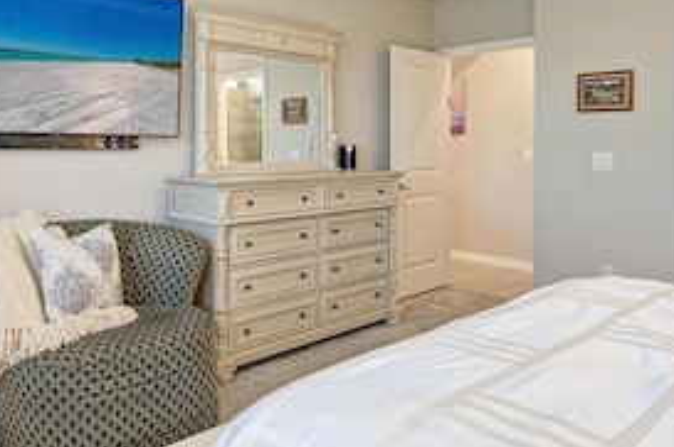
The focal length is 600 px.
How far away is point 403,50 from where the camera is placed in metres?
4.66

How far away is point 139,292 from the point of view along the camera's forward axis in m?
2.85

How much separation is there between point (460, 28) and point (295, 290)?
9.21ft

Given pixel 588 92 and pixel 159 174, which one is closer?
pixel 159 174

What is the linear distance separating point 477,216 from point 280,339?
12.0 ft

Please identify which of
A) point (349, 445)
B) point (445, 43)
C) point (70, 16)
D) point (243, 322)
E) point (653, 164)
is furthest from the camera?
point (445, 43)

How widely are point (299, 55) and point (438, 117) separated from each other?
1.55 metres

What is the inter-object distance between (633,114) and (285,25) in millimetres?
2309

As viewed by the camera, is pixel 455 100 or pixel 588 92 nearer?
pixel 588 92

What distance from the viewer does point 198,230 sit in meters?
3.20

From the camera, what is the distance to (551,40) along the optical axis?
4.30m

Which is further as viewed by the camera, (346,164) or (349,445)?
(346,164)

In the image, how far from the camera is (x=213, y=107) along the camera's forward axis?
348cm

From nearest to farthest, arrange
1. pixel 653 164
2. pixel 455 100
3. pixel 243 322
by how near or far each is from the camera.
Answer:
pixel 243 322 → pixel 653 164 → pixel 455 100

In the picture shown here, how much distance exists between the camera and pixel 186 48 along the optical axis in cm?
333

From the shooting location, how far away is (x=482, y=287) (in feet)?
17.8

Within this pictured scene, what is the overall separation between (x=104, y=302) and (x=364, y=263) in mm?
1952

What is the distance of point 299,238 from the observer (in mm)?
3565

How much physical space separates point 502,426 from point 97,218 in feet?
8.06

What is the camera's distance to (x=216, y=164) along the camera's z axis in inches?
139

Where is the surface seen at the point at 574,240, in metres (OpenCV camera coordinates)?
(1.57, 0.07, 4.41)

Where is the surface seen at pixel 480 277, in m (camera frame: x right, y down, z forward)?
(1.24, 0.44, 5.80)

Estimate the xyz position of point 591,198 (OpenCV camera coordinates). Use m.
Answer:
(1.66, -0.21, 4.31)
